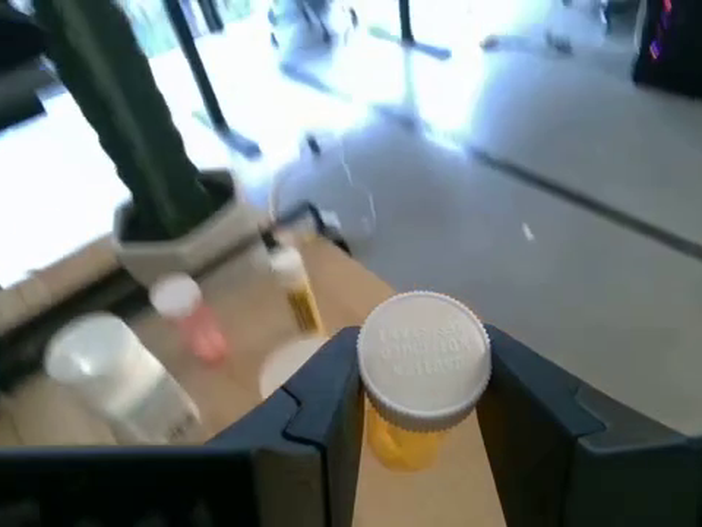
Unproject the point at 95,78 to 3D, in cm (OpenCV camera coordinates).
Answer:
(-19.4, -14.1, 36.8)

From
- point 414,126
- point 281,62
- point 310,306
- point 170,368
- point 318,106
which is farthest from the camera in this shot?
point 281,62

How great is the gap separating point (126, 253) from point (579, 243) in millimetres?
1588

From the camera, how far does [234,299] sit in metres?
0.362

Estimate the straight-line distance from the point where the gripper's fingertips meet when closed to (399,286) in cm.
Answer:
155.1

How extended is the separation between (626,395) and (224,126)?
2.250 metres

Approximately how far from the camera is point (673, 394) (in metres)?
1.228

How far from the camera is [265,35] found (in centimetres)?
343.6

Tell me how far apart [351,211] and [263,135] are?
827 mm

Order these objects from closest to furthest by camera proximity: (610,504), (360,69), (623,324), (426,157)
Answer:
(610,504)
(623,324)
(426,157)
(360,69)

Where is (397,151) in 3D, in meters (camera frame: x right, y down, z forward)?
(0.218, -0.525, 2.216)

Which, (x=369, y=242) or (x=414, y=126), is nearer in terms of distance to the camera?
(x=369, y=242)

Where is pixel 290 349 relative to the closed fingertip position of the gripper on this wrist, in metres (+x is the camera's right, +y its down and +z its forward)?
(-0.046, 0.023, 0.127)

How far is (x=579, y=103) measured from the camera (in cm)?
228.2

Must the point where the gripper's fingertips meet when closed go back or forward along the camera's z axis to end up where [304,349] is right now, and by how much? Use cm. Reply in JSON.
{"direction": "forward", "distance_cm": 12.5}

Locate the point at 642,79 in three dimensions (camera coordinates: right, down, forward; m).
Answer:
(1.482, -0.933, 2.314)

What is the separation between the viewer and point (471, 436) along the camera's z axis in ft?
0.843

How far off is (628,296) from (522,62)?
1738mm

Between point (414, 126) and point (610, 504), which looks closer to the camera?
point (610, 504)

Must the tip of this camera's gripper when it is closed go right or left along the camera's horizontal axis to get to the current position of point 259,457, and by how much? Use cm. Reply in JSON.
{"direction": "left", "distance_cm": 2.3}

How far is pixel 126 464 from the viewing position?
0.035 metres

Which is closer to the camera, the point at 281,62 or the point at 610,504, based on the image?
the point at 610,504

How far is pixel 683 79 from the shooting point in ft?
7.083

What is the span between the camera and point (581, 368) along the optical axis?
1.325 metres

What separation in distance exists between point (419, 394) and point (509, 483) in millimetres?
21

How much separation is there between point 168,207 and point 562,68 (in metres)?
2.706

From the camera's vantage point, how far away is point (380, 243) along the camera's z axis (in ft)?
5.943
